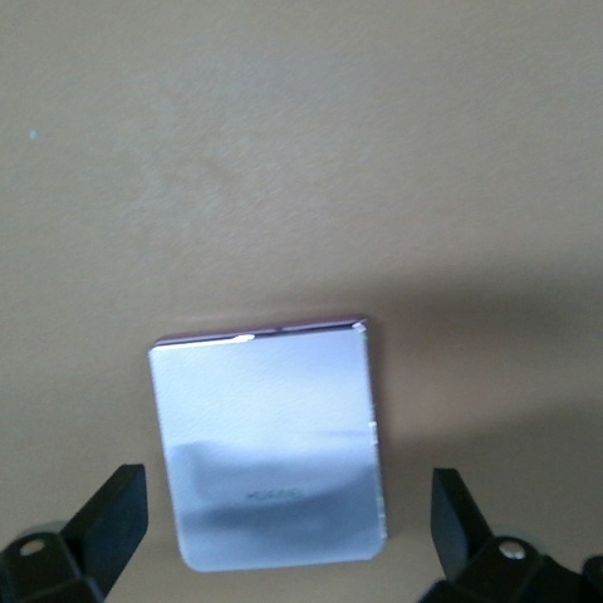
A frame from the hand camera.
grip width for the phone:
3.0 inches.
the phone z-depth:
6.6 inches.
